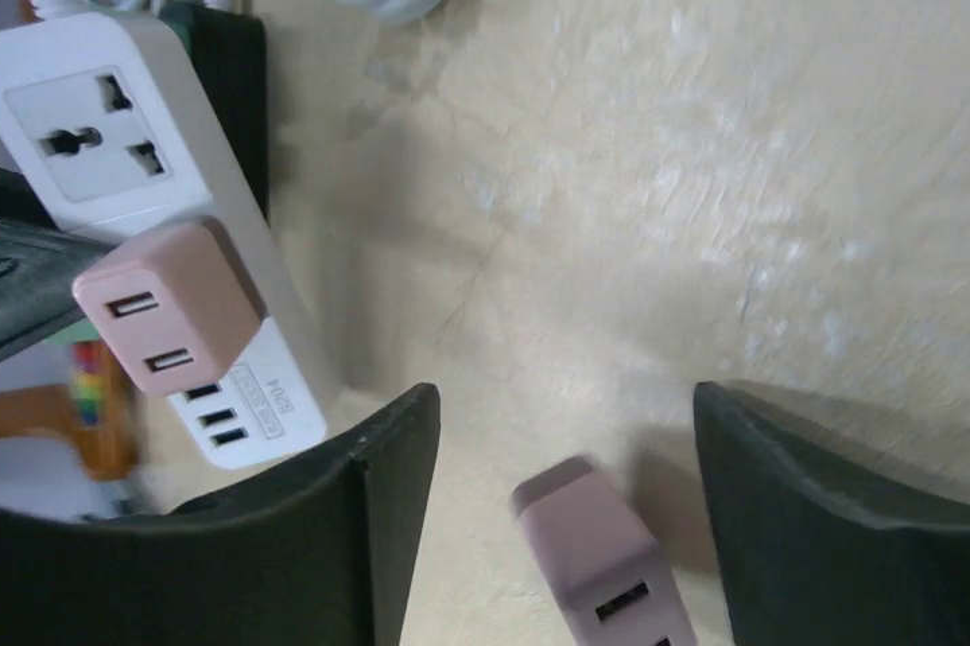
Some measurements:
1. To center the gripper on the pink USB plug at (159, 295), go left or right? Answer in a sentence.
To center on the pink USB plug at (159, 295), the arm must translate left.
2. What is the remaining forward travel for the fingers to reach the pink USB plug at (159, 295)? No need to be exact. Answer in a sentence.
The approach depth from the fingertips to the pink USB plug at (159, 295) is about 24 millimeters.
